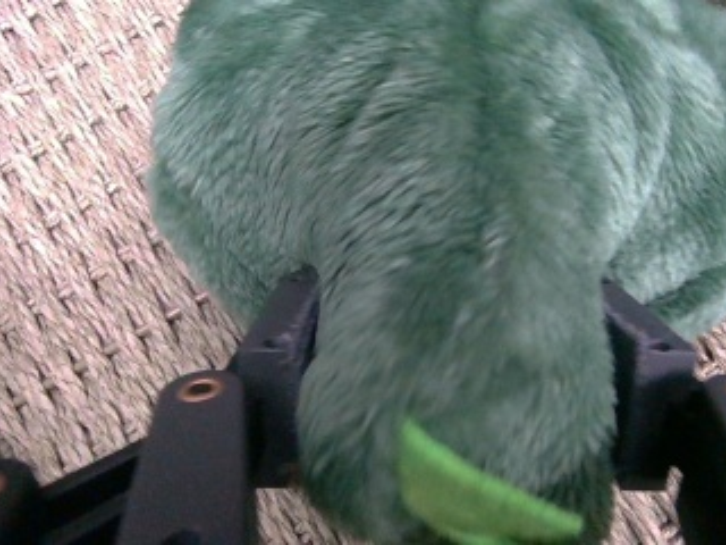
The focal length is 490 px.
Which one is closer up, the surface at <44, 294> or the surface at <713, 185>? Reply in plain English.
The surface at <713, 185> sits closer.
How far into the scene is the surface at <518, 507>, counting from the camera, in cm? Reply in plain English.
Maybe 6.5 centimeters.
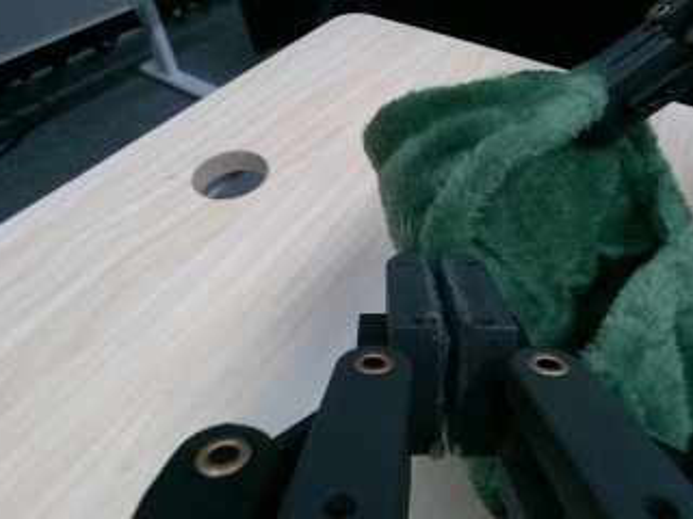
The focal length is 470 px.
Which one is closer up, the surface at <432, 139> or the fleece near <581, 217>? Reply in plain English.
The surface at <432, 139> sits closer.
How far into the scene is the surface at <323, 357>, counting from the camera, in cm? Reply in plain English.
Maybe 22.8 centimeters.
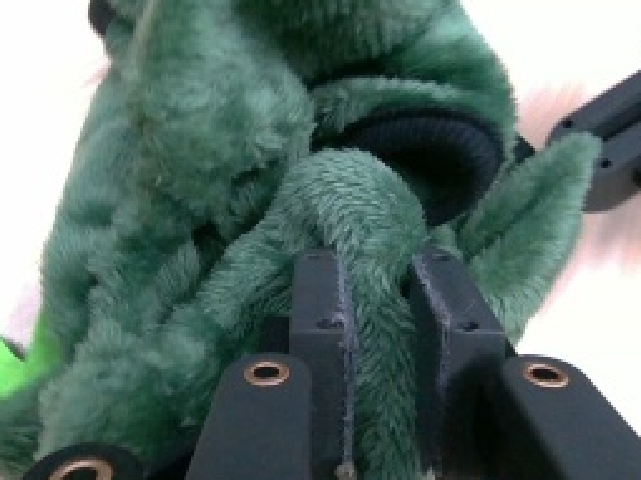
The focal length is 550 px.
Which one is closer up, the green plush near <295, 114> or the surface at <559, 232>? Reply in plain English.
The green plush near <295, 114> sits closer.
How far into the scene is the dark cuff near <421, 152>, counting from the camera, in cm? Reply in plain English.
Maybe 11.7 centimeters.
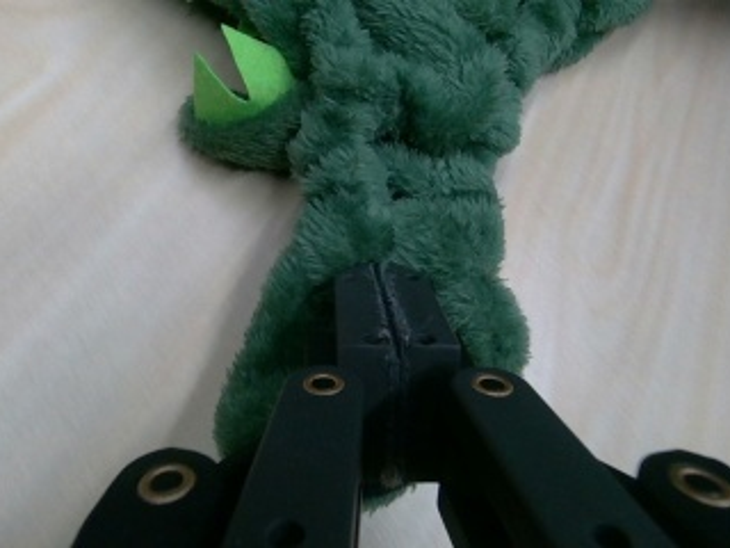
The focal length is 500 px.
Which one is closer up, the surface at <242, 138> or the surface at <633, 60>? Reply in plain English.
The surface at <242, 138> sits closer.
How far into the scene is the plush near <398, 138>, counting from the camera, in cm? Reply in plain English.
Maybe 11.2 centimeters.
